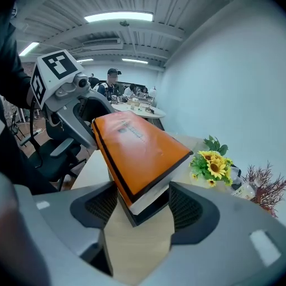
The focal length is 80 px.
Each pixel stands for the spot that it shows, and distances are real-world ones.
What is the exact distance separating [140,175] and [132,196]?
0.020 meters

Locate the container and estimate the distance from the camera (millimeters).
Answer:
[153, 207], 180 millimeters

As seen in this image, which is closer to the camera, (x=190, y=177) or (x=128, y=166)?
(x=128, y=166)

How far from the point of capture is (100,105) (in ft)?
0.562

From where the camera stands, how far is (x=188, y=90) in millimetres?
1382

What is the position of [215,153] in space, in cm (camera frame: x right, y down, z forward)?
(31.7, 4.7, 29.6)

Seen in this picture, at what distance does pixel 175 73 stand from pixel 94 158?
123.47 inches

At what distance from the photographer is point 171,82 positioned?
7.644 feet

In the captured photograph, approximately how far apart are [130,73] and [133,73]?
16.2cm

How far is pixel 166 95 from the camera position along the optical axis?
279.6cm

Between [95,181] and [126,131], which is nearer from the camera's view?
[126,131]

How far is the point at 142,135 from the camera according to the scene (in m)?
0.095

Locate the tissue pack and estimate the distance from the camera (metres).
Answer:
(137, 152), 0.075 metres

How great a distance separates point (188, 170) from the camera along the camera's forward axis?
42.0 centimetres

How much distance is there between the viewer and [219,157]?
0.281m

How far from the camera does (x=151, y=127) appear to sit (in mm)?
103

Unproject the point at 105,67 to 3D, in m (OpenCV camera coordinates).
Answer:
(-2.103, -4.202, 3.512)

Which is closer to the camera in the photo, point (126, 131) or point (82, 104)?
point (126, 131)
